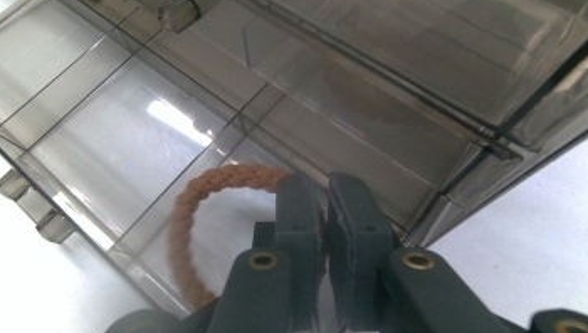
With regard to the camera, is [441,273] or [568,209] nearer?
[441,273]

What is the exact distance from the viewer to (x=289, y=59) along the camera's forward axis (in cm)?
10.3

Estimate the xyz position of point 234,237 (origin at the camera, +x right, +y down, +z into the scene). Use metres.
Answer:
(-0.023, 0.027, 0.137)

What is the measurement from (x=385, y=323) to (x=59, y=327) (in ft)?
0.38

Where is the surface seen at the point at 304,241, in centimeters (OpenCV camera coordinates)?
(0.2, 1.5, 7.3)

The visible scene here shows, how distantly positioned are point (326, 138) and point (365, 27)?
77 millimetres

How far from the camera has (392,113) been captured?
0.09 metres

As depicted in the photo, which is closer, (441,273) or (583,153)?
(441,273)

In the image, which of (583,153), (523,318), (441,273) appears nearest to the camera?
(441,273)

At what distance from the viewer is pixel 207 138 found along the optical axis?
0.15 meters

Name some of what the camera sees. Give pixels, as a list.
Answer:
- brown braided ring (195, 195)

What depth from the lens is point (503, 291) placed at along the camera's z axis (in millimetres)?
127

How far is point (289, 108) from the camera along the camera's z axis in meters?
0.16

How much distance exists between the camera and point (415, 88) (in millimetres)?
79

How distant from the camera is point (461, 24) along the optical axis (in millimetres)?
61

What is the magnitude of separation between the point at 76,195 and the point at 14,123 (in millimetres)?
50

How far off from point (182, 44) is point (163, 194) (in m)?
0.07

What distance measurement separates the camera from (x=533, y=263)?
0.13 m
